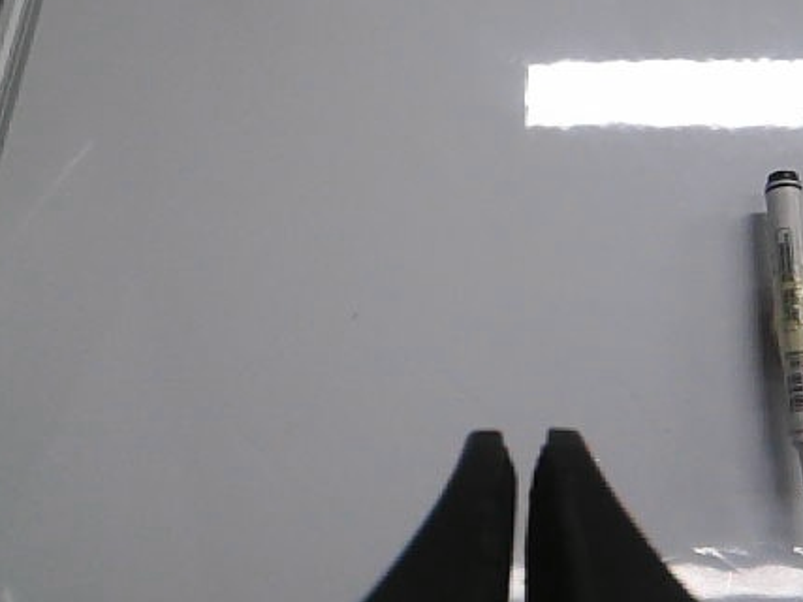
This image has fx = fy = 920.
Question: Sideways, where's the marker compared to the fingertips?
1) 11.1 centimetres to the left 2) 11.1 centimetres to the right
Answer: 2

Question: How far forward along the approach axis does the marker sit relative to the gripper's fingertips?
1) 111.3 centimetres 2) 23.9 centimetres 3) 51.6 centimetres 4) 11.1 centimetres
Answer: 2

